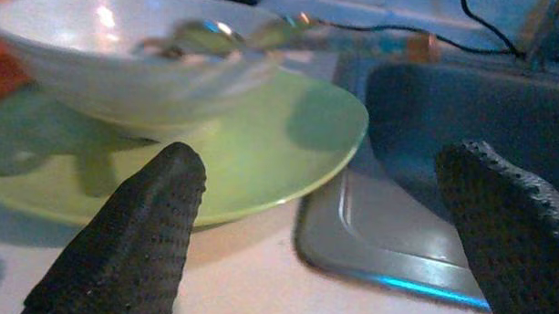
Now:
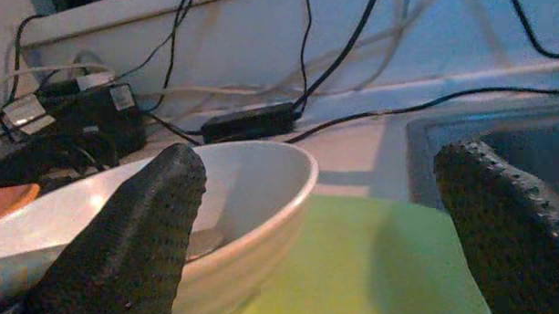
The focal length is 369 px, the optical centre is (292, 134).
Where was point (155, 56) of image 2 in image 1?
out of view
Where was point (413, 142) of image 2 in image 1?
[346, 53]
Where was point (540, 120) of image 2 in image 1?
[444, 64]
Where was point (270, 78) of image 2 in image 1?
out of view
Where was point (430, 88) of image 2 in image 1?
[374, 14]
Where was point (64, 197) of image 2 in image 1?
out of view
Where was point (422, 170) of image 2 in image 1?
[346, 74]
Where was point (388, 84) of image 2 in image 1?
out of view
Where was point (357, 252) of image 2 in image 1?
[284, 107]
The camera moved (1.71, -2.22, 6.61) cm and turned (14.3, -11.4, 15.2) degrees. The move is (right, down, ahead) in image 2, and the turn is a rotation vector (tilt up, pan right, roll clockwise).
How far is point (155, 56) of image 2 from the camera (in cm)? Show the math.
Same point in image 1: out of view, so can't triangulate
Estimated depth ≈ 57.6 cm
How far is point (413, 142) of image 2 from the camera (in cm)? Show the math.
Same point in image 1: (346, 53)
Lens distortion: small
With the camera's turn undone = (346, 53) rotated by (-14.3, 11.4, -15.2) degrees = (409, 123)
Parallax in y = 123 - 142 = -19 px
Pixels from centre = 123 - 134 = -11 px
Depth = (focal length * move down - pixels from centre * move ahead) / parallax = (369 * (-2.22) - (-11) * 6.61) / (-19) = (-819.18 - (-72.71)) / (-19) = -746.47 / (-19) = 39.3 cm
